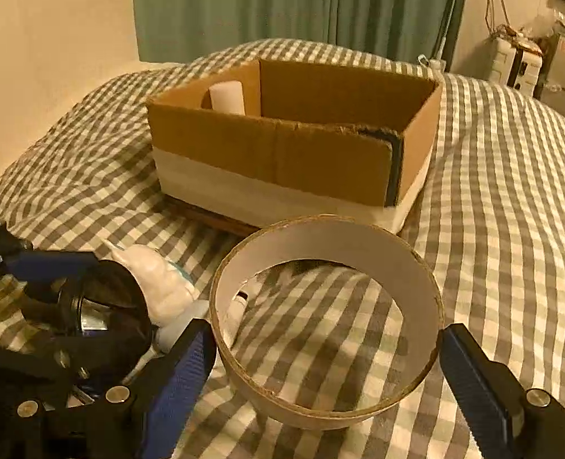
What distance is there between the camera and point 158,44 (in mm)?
1004

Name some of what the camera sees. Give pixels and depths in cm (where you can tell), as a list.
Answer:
- white cardboard ring [329, 322]
- box [296, 136]: 20.5 cm

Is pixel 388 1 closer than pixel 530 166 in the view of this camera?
No

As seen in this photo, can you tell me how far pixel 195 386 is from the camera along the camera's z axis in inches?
3.61

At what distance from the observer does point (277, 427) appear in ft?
0.442

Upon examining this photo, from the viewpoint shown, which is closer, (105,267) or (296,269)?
(105,267)

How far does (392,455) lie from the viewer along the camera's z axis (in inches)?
4.52

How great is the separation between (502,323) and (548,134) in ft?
1.172

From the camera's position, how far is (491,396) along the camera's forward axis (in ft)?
0.210

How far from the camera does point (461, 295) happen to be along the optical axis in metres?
0.185

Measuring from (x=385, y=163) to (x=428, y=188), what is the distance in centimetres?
13.8

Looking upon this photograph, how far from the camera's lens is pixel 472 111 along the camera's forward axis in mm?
401

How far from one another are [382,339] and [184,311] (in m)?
0.136

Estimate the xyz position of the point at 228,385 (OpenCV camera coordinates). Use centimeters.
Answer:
(-3.0, 8.0, 16.5)

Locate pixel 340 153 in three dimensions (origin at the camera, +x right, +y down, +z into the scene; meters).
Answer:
(0.033, -0.045, 0.198)

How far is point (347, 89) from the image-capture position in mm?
347

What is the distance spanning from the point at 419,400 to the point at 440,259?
11.4cm

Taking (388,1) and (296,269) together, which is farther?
(388,1)
